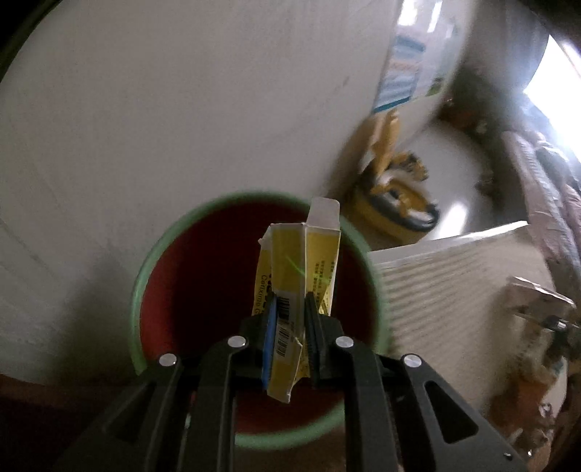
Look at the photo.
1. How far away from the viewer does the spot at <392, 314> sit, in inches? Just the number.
8.3
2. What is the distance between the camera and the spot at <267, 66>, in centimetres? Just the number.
22.8
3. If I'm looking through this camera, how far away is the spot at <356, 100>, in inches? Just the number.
17.5
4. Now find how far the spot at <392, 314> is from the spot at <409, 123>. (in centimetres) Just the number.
113.2
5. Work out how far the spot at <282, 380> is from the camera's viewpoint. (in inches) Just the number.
4.5
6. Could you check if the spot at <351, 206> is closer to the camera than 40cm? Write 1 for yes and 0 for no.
0
